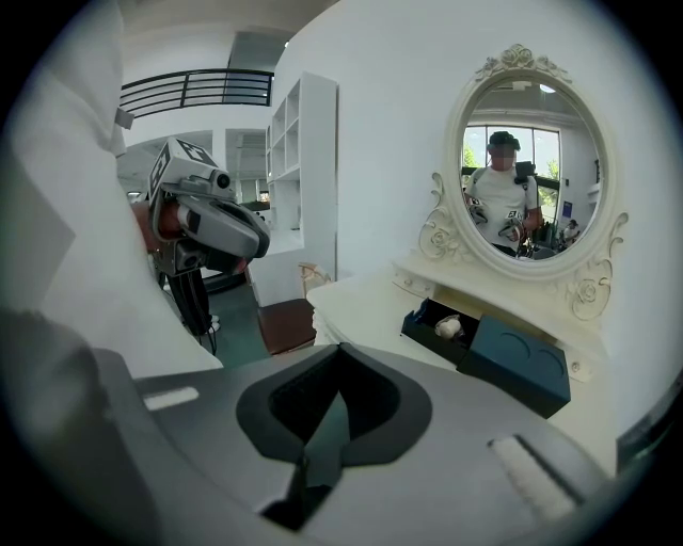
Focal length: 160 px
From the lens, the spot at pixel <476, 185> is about forty centimetres away.
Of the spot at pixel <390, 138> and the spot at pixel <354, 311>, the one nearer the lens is the spot at pixel <354, 311>.
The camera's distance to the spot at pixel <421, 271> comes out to fifty centimetres.
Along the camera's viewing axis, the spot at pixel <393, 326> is forty-one centimetres out.
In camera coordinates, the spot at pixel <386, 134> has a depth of sixty-two centimetres.
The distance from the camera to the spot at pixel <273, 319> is ninety-two centimetres.
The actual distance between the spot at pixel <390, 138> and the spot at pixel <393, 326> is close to eighty centimetres.
